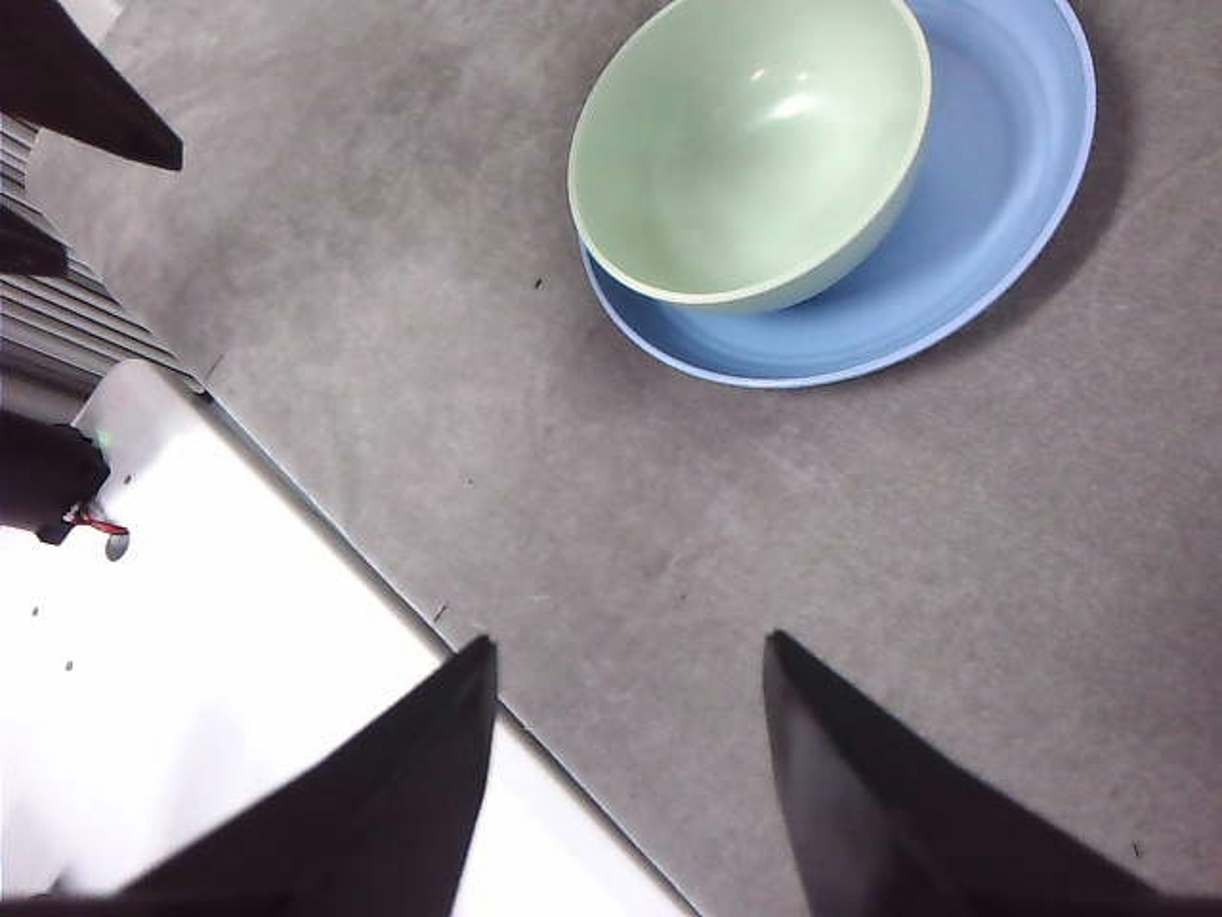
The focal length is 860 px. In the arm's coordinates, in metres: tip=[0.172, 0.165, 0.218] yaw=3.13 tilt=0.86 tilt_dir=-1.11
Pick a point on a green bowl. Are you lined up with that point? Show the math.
Green bowl: pixel (745, 153)
Where the gripper would land if lowered vertically: (899, 741)
Gap right in the picture ≈ -0.036 m
Gap up in the picture ≈ 0.240 m
Picture right, in the arm's axes = (cos(yaw), sin(yaw)) = (cos(3.13), sin(3.13)) = (-1.000, 0.012)
Picture up, in the arm's axes = (-sin(yaw), cos(yaw)) = (-0.012, -1.000)
Move = gap right · picture right + gap up · picture up = -0.036 · (-1.000, 0.012) + 0.240 · (-0.012, -1.000) = (0.033, -0.240) m
Goal = tip + move = (0.172, 0.165) + (0.033, -0.240) = (0.205, -0.075) m
Length of the move = √(0.033² + (-0.240)²) = 0.242 m
Lined up (within 0.02 m)? 0.242 ≥ 0.02, so no
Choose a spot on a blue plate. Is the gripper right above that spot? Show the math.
Blue plate: pixel (1012, 123)
Where the gripper would land if lowered vertically: (899, 741)
Gap right in the picture ≈ 0.066 m
Gap up in the picture ≈ 0.219 m
Picture right, in the arm's axes = (cos(yaw), sin(yaw)) = (cos(3.13), sin(3.13)) = (-1.000, 0.012)
Picture up, in the arm's axes = (-sin(yaw), cos(yaw)) = (-0.012, -1.000)
Move = gap right · picture right + gap up · picture up = 0.066 · (-1.000, 0.012) + 0.219 · (-0.012, -1.000) = (-0.069, -0.218) m
Goal = tip + move = (0.172, 0.165) + (-0.069, -0.218) = (0.103, -0.053) m
Length of the move = √((-0.069)² + (-0.218)²) = 0.229 m
Lined up (within 0.02 m)? 0.229 ≥ 0.02, so no
